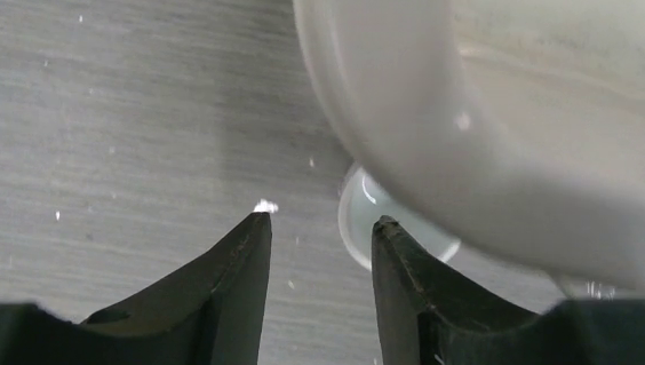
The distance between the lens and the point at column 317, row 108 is 19.0 cm.
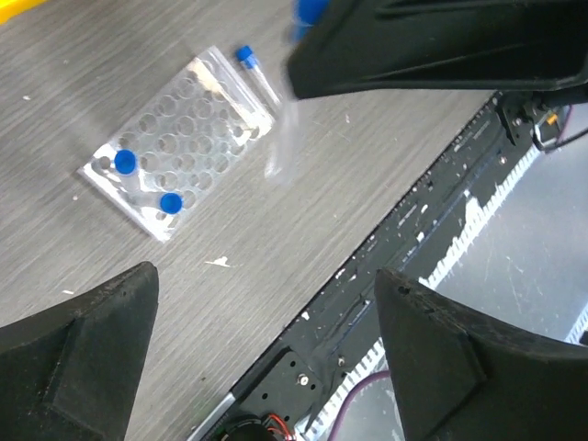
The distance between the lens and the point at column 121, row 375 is 10.9 cm.
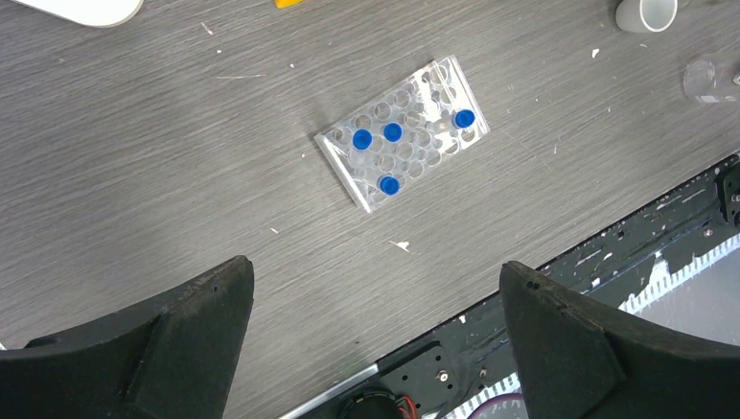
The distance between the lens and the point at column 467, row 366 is 44.8 cm.
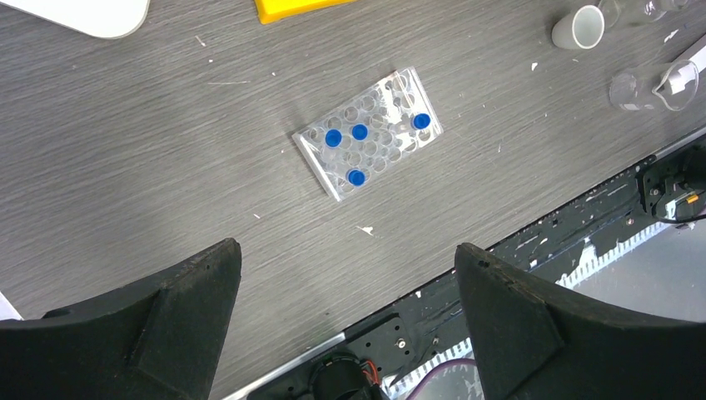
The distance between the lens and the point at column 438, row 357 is 47.0 cm.
